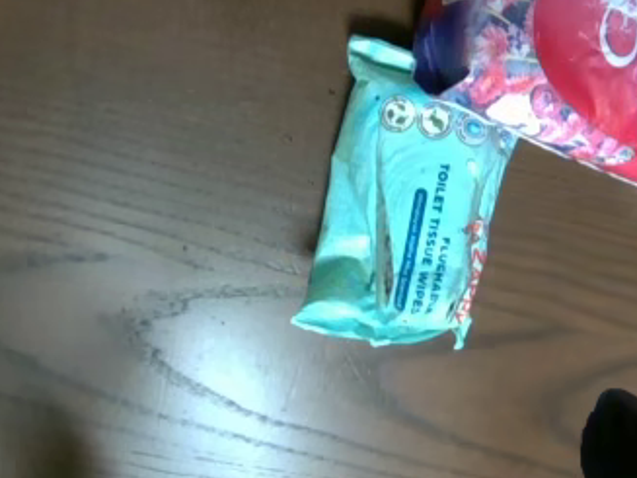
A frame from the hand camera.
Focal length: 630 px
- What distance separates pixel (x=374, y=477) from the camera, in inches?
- ~13.0 inches
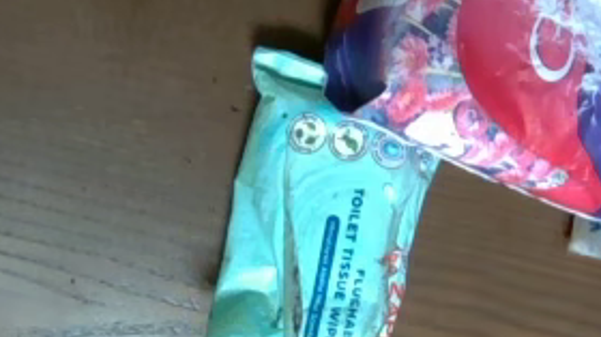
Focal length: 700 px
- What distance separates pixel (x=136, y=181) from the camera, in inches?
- ~10.6 inches
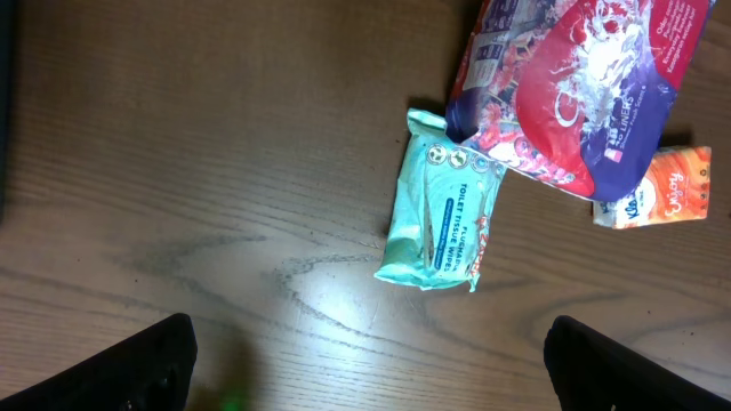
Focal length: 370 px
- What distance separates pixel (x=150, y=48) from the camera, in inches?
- ~9.7 inches
